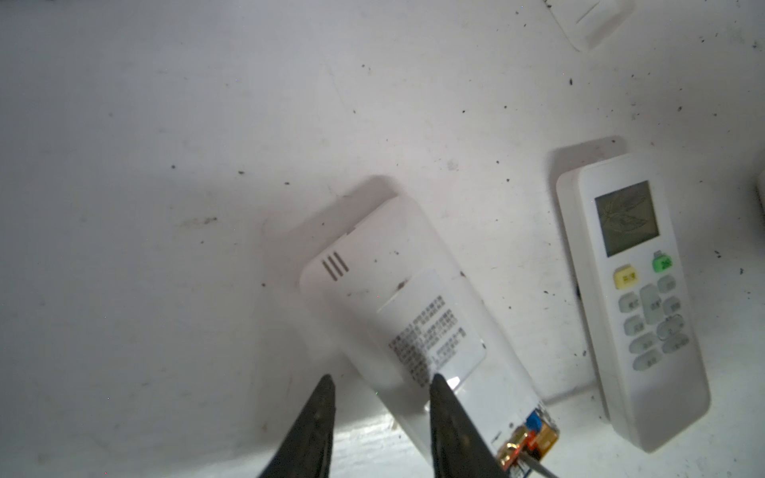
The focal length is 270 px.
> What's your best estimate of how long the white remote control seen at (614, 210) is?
I'd guess 12.9 cm.
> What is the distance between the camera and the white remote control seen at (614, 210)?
Roughly 12.7 cm from the viewpoint.
